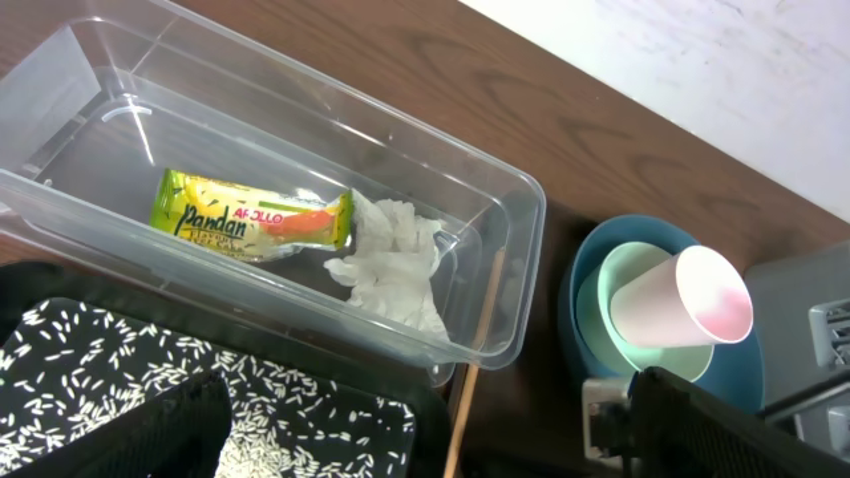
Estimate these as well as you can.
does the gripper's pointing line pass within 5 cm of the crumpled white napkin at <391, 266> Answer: nope
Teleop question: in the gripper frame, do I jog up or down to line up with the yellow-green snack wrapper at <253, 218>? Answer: In the gripper's own frame, the vertical direction toward the yellow-green snack wrapper at <253, 218> is down.
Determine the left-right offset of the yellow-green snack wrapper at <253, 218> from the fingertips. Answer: 12.4 cm left, roughly.
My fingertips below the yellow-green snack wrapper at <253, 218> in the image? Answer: Yep.
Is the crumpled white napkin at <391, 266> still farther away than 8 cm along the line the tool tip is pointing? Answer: yep
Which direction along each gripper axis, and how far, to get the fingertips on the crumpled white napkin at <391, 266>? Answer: Measured from the fingertips in gripper coordinates, the crumpled white napkin at <391, 266> lies 2.5 cm left, 7.3 cm down and 18.5 cm forward.
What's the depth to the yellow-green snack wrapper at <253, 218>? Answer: The camera is 30.5 cm from the yellow-green snack wrapper at <253, 218>.
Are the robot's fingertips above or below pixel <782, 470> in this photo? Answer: In the photo, the robot's fingertips are above pixel <782, 470>.
